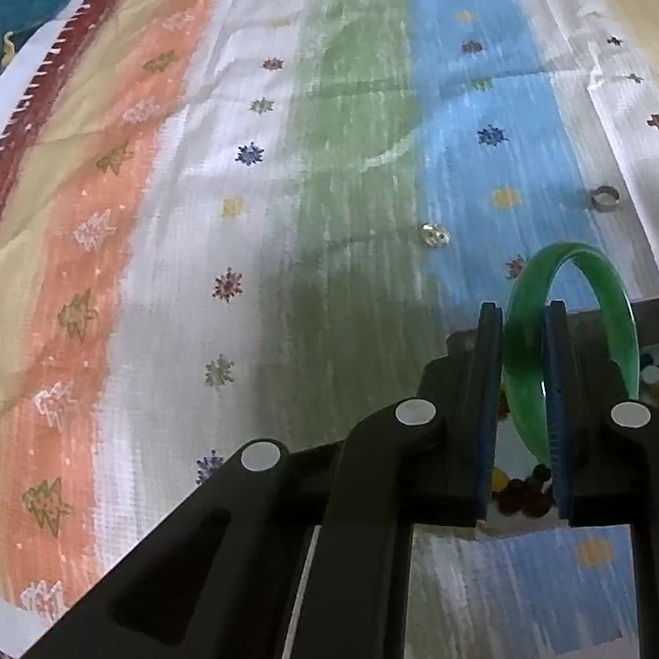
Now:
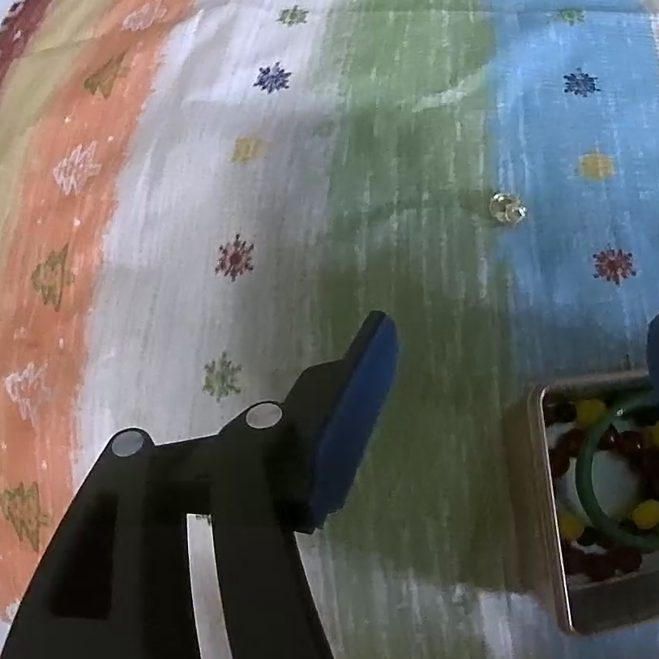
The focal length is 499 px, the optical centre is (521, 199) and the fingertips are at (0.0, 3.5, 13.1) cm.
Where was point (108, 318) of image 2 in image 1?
[126, 340]
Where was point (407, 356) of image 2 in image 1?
[362, 348]
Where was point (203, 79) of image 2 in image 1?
[194, 158]
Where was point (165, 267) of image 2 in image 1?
[172, 299]
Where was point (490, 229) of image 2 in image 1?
[422, 251]
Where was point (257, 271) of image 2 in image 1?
[245, 293]
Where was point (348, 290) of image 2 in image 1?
[315, 303]
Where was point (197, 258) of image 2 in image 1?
[198, 290]
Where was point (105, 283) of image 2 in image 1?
[124, 315]
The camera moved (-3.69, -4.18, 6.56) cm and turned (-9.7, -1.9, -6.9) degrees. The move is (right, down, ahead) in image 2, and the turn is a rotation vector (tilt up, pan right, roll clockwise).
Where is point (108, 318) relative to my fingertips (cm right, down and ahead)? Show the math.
Same point in image 1: (126, 340)
Lens distortion: significant, but it mostly cancels in the depth
Corrected for the turn = (126, 340) rotated by (9.7, 1.9, 6.9) degrees = (153, 205)
Disparity in y = 205 - 318 = -113 px
Pixels from centre = 205 - 199 = 6 px
Depth = (focal length × move down - pixels from centre × move ahead) / disparity = (499 × (-4.18) - 6 × 6.56) / (-113) = (-2085.82 - 39.36) / (-113) = -2125.18 / (-113) = 18.8 cm
Right of the camera ≈ -21.5 cm
Down from the camera ≈ 6.2 cm
From the fingertips = (right, down, depth) - fingertips = (-21.5, 6.2, 18.8) - (0.0, 3.5, 13.1) = (-21.5, 2.7, 5.7) cm
Would closing now pinch that exact spot? no
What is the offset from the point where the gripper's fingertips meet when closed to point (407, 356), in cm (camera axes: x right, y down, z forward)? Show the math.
Same point in image 1: (362, 348)
Lens distortion: significant, but it mostly cancels in the depth
Corrected for the turn = (362, 348) rotated by (9.7, 1.9, 6.9) degrees = (374, 241)
Disparity in y = 241 - 356 = -115 px
Pixels from centre = 241 - 199 = 42 px
Depth = (focal length × move down - pixels from centre × move ahead) / disparity = (499 × (-4.18) - 42 × 6.56) / (-115) = (-2085.82 - 275.52) / (-115) = -2361.34 / (-115) = 20.5 cm
Right of the camera ≈ -5.0 cm
Down from the camera ≈ 6.8 cm
From the fingertips = (right, down, depth) - fingertips = (-5.0, 6.8, 20.5) - (0.0, 3.5, 13.1) = (-5.0, 3.3, 7.4) cm
Would closing now pinch that exact spot? no
